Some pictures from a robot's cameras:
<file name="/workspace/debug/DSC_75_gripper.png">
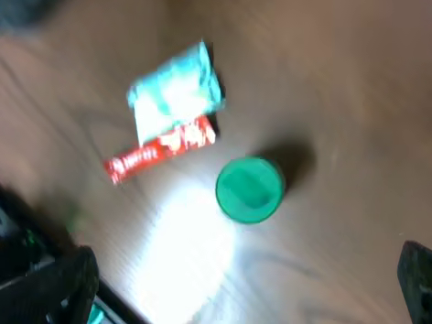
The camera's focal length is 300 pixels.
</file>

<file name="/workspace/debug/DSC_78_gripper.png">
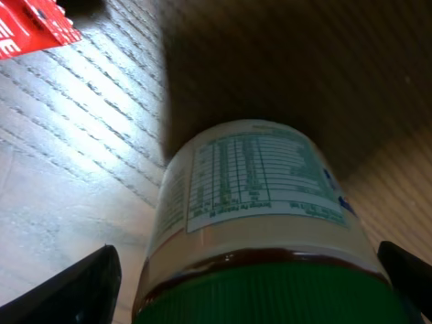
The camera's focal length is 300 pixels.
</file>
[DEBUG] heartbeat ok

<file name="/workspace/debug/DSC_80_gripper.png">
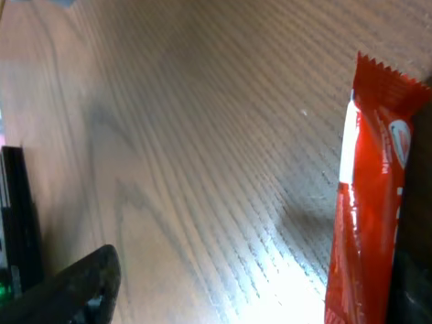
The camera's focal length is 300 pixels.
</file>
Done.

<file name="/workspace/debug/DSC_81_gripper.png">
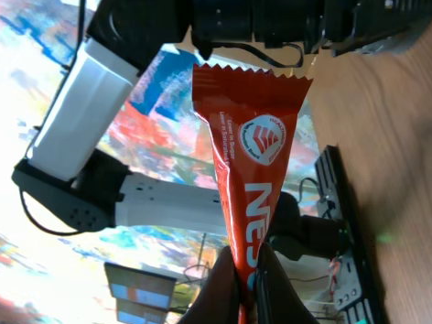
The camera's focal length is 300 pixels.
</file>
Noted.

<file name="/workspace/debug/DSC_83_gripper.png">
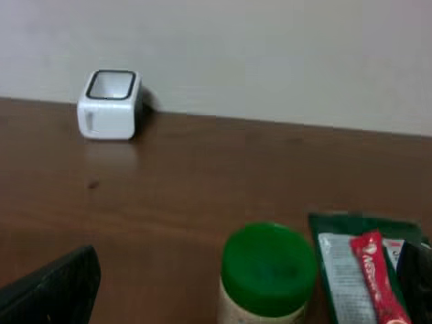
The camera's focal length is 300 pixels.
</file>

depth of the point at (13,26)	59.0cm
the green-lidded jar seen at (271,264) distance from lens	19.9cm
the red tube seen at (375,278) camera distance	26.1cm
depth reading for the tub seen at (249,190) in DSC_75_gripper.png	28.4cm
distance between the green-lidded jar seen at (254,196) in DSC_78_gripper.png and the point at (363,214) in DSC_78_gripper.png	8.7cm
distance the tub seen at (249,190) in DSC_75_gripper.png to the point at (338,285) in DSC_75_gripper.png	17.6cm
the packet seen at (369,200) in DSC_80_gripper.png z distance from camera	7.3cm
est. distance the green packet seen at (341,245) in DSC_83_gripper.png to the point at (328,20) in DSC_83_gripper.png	39.5cm
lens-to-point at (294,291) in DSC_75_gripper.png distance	35.7cm
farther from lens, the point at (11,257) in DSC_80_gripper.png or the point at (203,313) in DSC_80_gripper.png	the point at (11,257) in DSC_80_gripper.png
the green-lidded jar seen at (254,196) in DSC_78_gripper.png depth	7.5cm
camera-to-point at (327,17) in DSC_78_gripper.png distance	8.7cm
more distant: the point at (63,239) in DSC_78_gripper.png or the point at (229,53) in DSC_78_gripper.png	the point at (63,239) in DSC_78_gripper.png
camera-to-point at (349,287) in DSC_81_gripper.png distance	40.1cm
